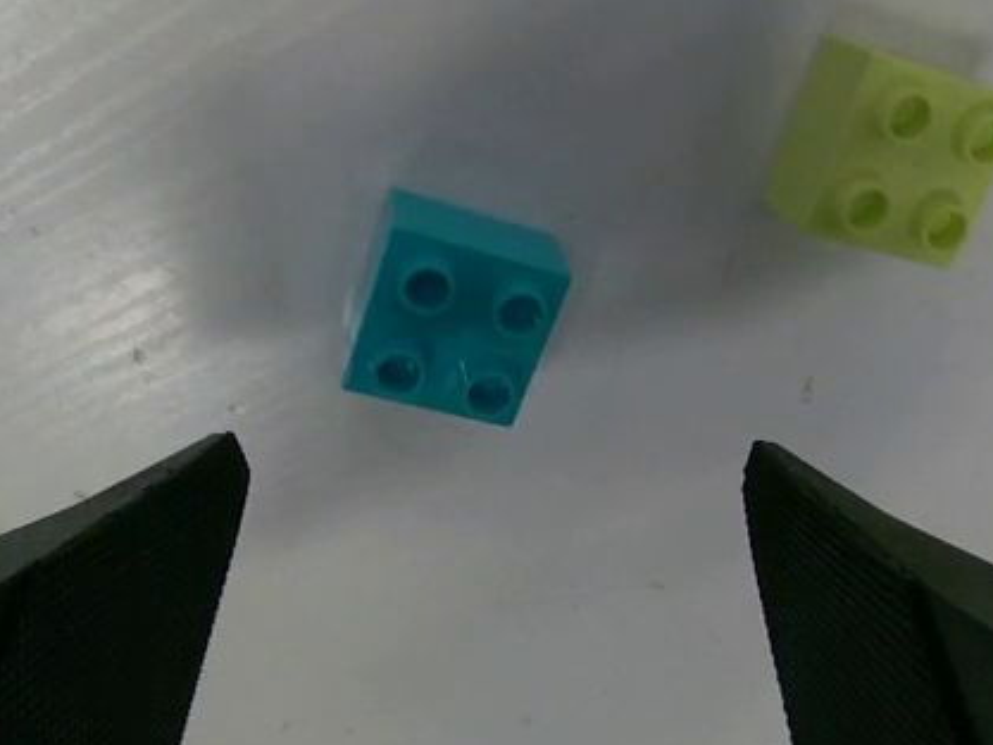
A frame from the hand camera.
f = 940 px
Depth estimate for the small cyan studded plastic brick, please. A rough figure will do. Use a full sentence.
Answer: The small cyan studded plastic brick appears at a camera distance of 157 mm.
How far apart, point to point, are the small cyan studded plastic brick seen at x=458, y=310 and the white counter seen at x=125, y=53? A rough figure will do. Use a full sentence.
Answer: The small cyan studded plastic brick and the white counter sit about 67 mm from each other.
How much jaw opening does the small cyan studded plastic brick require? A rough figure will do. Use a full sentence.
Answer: The small cyan studded plastic brick has a width of 31 mm.
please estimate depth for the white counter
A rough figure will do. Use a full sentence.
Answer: The white counter is at a depth of 146 mm.
